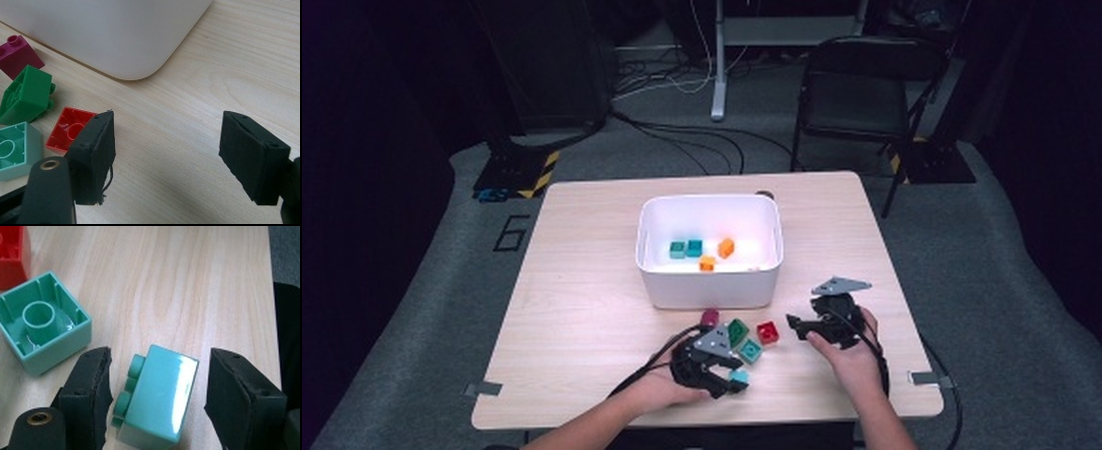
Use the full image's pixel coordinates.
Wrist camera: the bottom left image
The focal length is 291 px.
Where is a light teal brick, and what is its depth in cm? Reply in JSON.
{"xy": [156, 397], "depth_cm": 10.0}
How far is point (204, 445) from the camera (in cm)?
12.7
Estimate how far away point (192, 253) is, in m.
0.18
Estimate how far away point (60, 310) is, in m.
0.14
